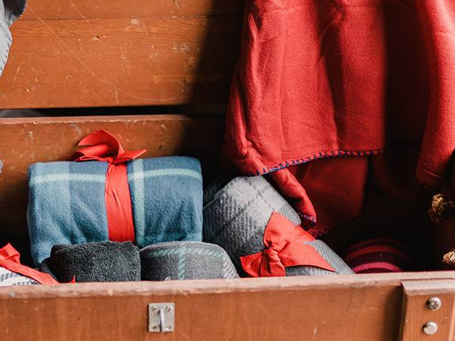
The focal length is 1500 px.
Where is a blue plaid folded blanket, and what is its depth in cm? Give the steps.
Location: (85, 202)
Opposite edges: (28, 208), (201, 196)
Span in pixels = √((201 − 28)² + (208 − 196)²) = 173 px
Physical span ≈ 29.7 cm
Distance = focal length × physical span ÷ span in pixels = 1500 × 29.7 ÷ 173 = 257.5 cm
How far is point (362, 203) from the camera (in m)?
2.614
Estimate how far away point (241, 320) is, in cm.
212.6
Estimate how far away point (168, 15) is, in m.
2.511
